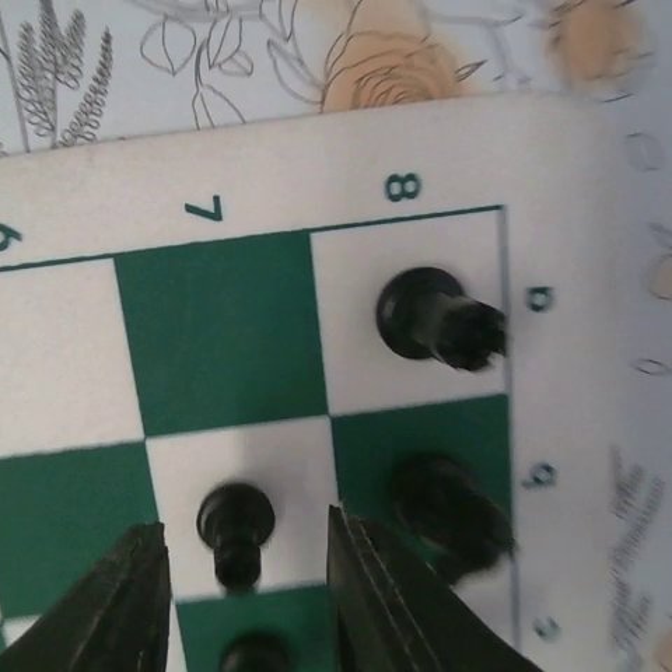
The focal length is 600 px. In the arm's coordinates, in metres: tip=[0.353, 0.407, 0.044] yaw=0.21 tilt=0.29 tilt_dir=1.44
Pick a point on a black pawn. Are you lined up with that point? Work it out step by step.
Black pawn: at (235, 518)
Going straight down, the gripper lands at: (250, 488)
Error right in the picture ≈ -0.003 m
Error up in the picture ≈ -0.004 m
Picture right, in the arm's axes = (cos(yaw), sin(yaw)) = (cos(0.21), sin(0.21)) = (0.978, 0.208)
Picture up, in the arm's axes = (-sin(yaw), cos(yaw)) = (-0.208, 0.978)
Move = error right × picture right + error up × picture up = -0.003 × (0.978, 0.208) + (-0.004) × (-0.208, 0.978) = (-0.002, -0.005) m
New position = tip + move = (0.353, 0.407) + (-0.002, -0.005) = (0.351, 0.402) m
Length of the move = √((-0.002)² + (-0.005)²) = 0.005 m
Lined up (within 0.02 m)? 0.005 < 0.02, so yes
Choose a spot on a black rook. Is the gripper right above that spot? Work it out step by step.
Black rook: at (437, 319)
Going straight down, the gripper lands at: (250, 488)
Error right in the picture ≈ 0.028 m
Error up in the picture ≈ 0.037 m
Picture right, in the arm's axes = (cos(yaw), sin(yaw)) = (cos(0.21), sin(0.21)) = (0.978, 0.208)
Picture up, in the arm's axes = (-sin(yaw), cos(yaw)) = (-0.208, 0.978)
Move = error right × picture right + error up × picture up = 0.028 × (0.978, 0.208) + 0.037 × (-0.208, 0.978) = (0.020, 0.042) m
New position = tip + move = (0.353, 0.407) + (0.020, 0.042) = (0.373, 0.449) m
Length of the move = √(0.020² + 0.042²) = 0.047 m
Lined up (within 0.02 m)? 0.047 ≥ 0.02, so no
